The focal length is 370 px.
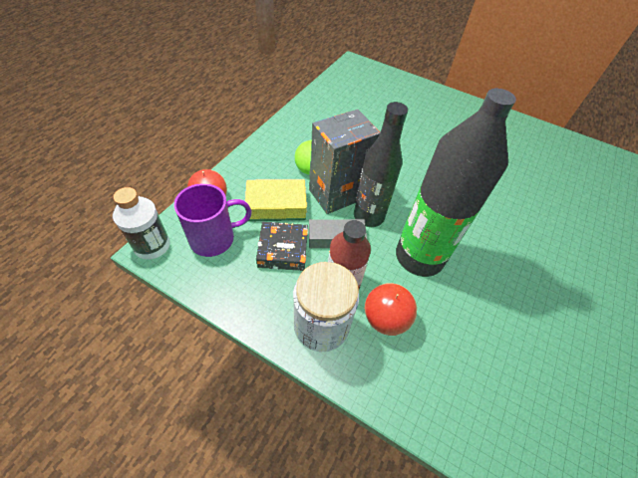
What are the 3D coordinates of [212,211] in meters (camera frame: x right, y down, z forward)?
(-0.184, -0.048, 0.639)

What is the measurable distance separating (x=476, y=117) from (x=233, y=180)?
18.26 inches

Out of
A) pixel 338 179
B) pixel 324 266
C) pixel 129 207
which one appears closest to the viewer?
pixel 324 266

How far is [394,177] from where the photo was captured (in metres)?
0.580

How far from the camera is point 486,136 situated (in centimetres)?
41.2

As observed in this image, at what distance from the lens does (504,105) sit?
15.22 inches

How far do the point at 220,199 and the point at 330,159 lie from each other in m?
0.189

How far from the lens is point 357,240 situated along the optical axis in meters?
0.487

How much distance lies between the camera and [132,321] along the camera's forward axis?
4.149ft

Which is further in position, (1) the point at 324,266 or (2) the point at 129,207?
(2) the point at 129,207

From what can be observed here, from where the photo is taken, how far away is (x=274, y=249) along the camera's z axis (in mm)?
603

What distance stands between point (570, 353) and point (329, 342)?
37.2 cm

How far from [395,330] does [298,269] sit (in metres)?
0.186

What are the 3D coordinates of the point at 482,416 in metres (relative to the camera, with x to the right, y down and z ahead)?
(0.221, 0.240, 0.498)

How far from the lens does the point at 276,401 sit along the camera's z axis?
114.1 cm

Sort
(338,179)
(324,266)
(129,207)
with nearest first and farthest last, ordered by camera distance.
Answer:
(324,266) → (129,207) → (338,179)

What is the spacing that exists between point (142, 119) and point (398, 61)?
62.24 inches

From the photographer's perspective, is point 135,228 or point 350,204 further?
point 350,204

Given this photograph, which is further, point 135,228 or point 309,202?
point 309,202

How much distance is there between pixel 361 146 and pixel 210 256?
0.307 meters

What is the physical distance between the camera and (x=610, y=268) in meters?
0.654

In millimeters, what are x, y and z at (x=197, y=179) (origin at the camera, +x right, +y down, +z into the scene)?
(-209, -103, 638)

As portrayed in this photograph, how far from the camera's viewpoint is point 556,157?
82.1 centimetres
